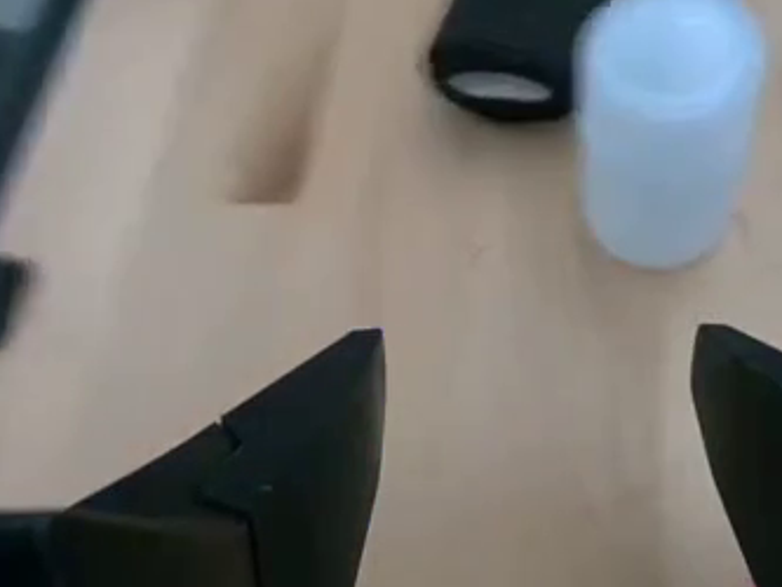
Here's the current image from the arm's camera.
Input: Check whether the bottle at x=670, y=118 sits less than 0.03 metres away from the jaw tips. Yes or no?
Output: No.
